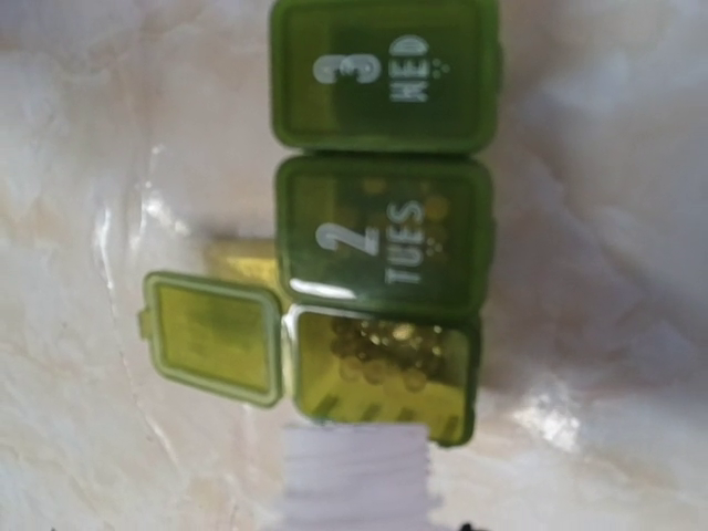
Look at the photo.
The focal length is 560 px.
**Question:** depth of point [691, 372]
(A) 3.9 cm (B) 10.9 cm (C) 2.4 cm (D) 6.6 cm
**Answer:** (B)

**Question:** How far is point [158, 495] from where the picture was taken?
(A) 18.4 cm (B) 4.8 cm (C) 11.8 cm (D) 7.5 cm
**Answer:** (A)

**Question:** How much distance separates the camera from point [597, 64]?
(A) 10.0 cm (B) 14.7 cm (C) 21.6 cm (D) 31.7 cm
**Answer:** (A)

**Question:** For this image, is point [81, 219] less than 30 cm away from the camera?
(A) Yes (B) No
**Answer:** (A)

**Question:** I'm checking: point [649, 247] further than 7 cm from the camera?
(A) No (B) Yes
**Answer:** (B)

